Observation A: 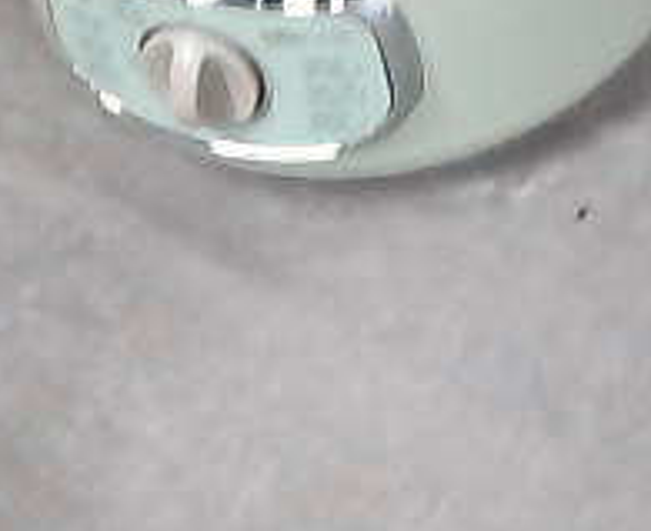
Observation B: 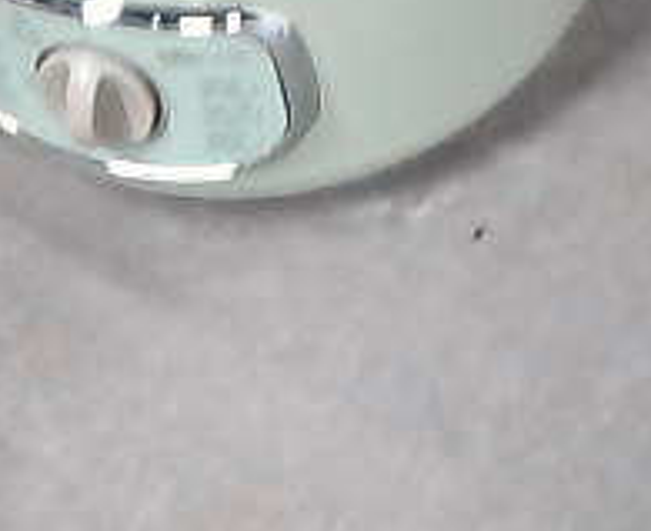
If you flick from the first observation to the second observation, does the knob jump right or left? left
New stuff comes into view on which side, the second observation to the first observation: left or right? left
